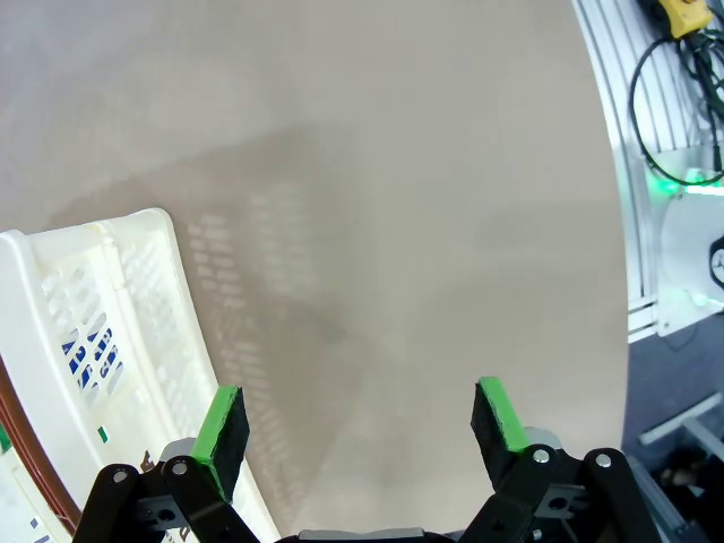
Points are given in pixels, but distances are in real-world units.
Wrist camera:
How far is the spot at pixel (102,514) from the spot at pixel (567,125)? 35.1 cm.
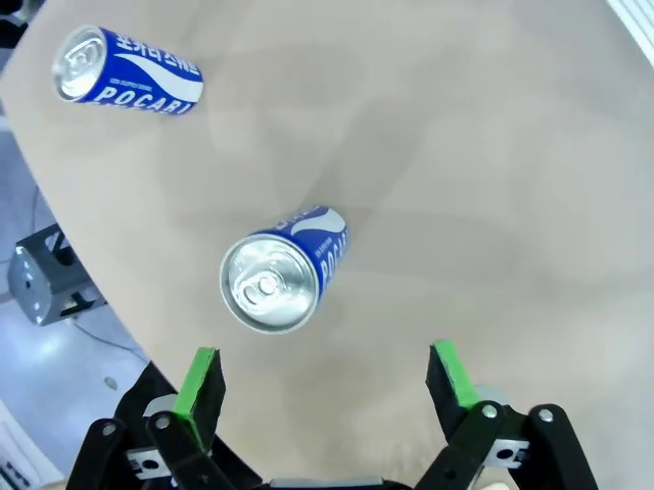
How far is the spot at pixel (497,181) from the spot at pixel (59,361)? 219.4 cm.
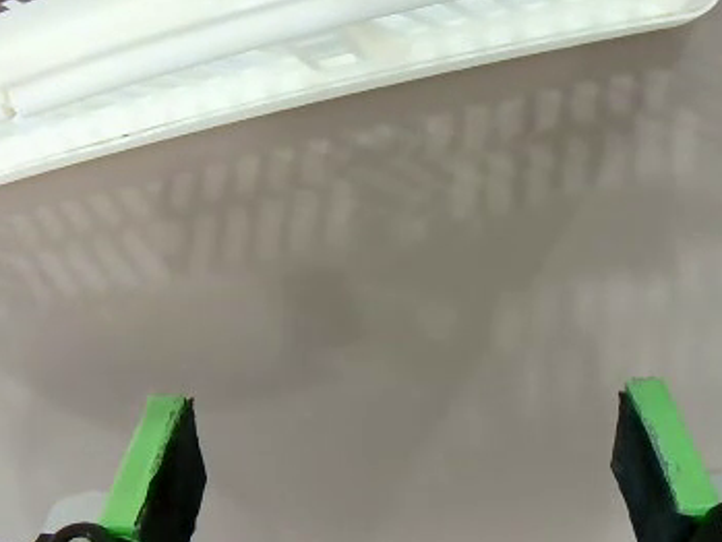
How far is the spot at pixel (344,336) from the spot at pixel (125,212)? 8.3 cm.
